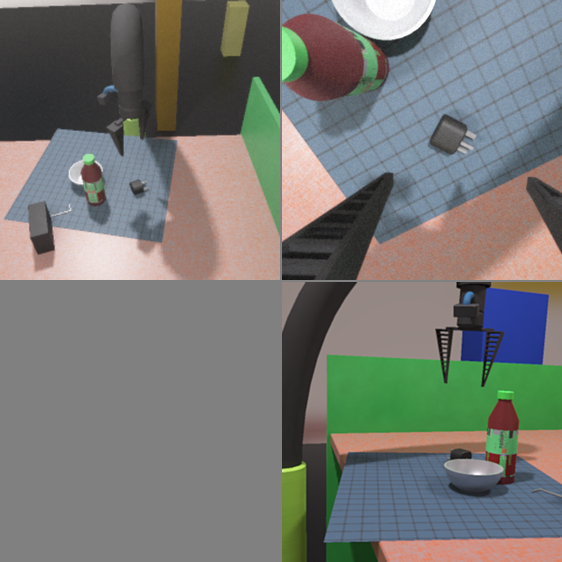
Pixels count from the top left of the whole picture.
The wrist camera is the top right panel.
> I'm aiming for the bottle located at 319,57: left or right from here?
left
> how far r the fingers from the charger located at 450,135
5.8 inches
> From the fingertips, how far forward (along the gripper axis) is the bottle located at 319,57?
1.1 inches
